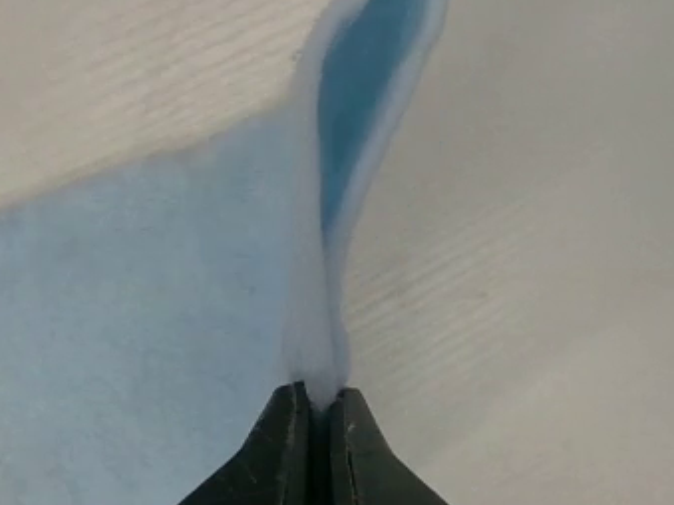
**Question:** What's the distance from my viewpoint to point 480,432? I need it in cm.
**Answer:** Approximately 30.2 centimetres

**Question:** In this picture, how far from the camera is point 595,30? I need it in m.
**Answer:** Approximately 0.282 metres

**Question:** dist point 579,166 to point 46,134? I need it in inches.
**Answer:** Approximately 7.4 inches

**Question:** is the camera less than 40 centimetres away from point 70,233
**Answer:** Yes

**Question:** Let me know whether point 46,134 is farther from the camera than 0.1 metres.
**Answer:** Yes

